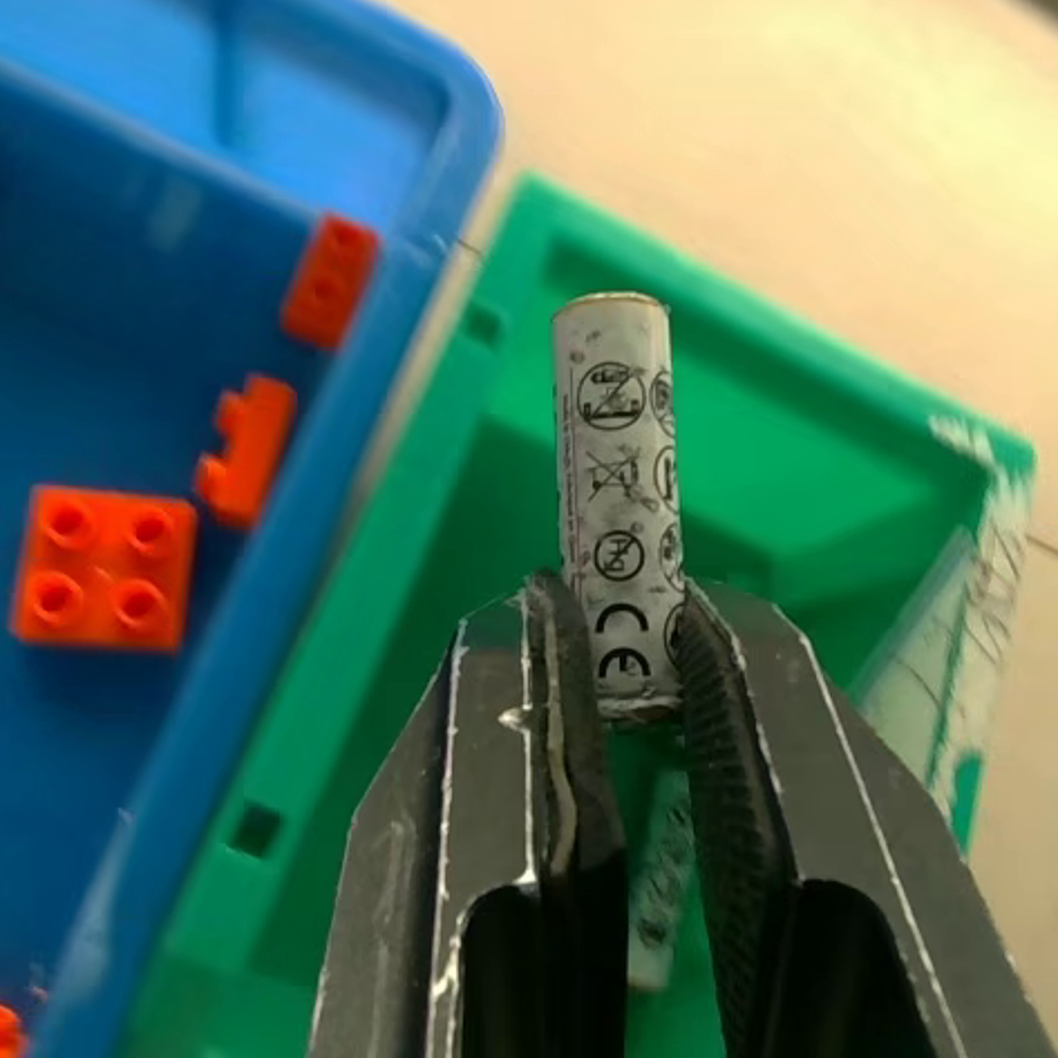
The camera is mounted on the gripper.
Measure longest side of the battery. I need it in cm. Answer in JSON. -> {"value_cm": 4.9}
Looking at the picture, what's the actual width of the battery in cm? Answer in JSON. -> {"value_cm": 1.3}
